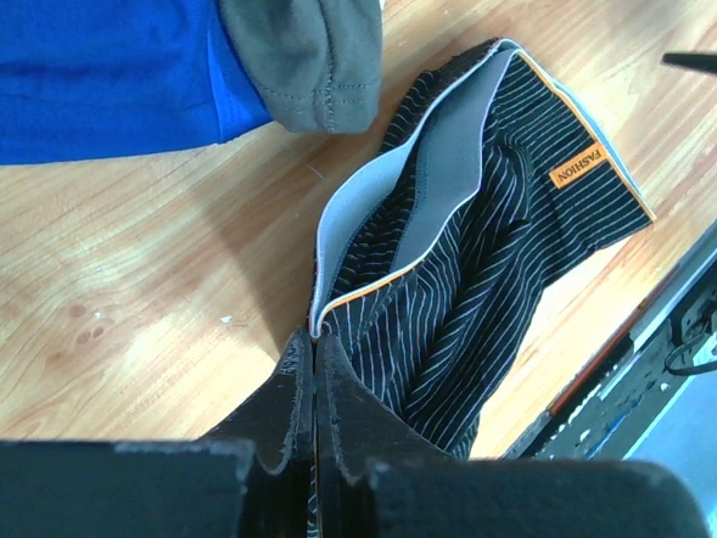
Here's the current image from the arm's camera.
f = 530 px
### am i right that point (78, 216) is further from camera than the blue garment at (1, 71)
yes

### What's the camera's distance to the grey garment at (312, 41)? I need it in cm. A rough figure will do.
16 cm or so.

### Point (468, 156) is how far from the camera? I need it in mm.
That's 215 mm.

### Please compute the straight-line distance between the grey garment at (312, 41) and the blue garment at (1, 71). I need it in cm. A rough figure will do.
9 cm or so.

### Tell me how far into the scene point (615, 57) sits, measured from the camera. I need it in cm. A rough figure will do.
32 cm from the camera.

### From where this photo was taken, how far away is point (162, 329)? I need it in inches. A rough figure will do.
About 8 in.

